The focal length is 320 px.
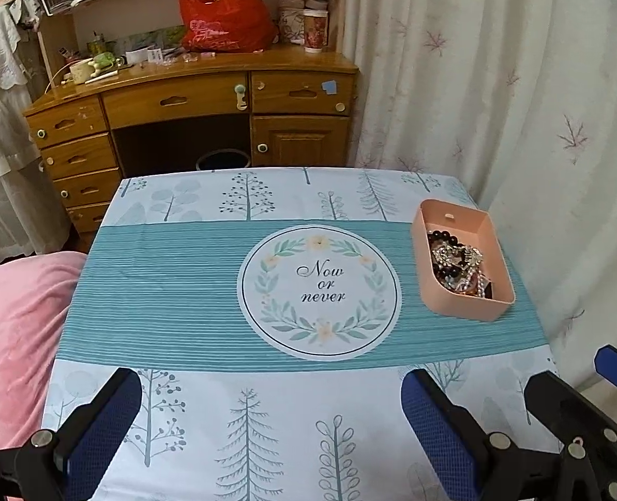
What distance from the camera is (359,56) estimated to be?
0.894 meters

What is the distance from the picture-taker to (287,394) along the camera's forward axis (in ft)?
0.954

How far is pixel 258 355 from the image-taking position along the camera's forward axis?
1.040 feet

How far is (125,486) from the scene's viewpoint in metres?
0.200

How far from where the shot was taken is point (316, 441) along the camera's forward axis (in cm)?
26.1

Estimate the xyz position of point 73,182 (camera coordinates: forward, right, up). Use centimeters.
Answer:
(97.2, -89.7, 29.3)

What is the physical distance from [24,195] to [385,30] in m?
1.364

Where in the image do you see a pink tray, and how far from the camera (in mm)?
(497, 248), 410 mm

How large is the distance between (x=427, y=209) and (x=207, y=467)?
447 mm

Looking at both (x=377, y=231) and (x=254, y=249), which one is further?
(x=377, y=231)

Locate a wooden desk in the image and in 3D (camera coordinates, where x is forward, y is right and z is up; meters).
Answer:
(192, 103), at (0.894, -0.352, 0.482)

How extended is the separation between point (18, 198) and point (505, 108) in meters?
1.513

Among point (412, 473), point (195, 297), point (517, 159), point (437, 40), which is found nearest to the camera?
point (412, 473)

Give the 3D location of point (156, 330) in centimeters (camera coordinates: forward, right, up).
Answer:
(32.0, -17.0, -8.9)

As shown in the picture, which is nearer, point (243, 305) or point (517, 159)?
point (243, 305)

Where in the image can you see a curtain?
(555, 87)

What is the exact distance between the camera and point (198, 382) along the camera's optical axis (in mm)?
288

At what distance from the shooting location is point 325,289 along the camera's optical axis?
1.256ft

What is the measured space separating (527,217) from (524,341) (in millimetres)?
188

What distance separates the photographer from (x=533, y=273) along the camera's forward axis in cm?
40.9
